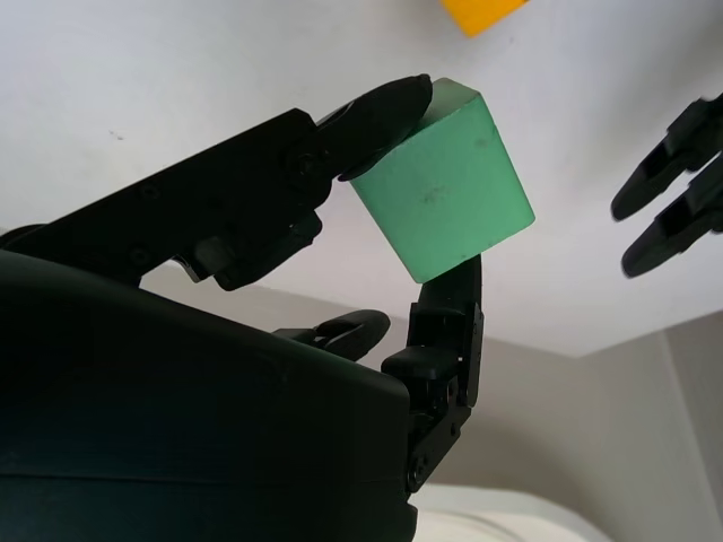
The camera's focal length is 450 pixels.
What's the depth of the surface at (546, 226) in this frame, in cm? 49.7
Is the surface at (225, 303) more in the foreground than the surface at (99, 145)? (yes/no) no
Need to know if the surface at (114, 104) is further from the camera than the surface at (608, 24). (yes/no) yes
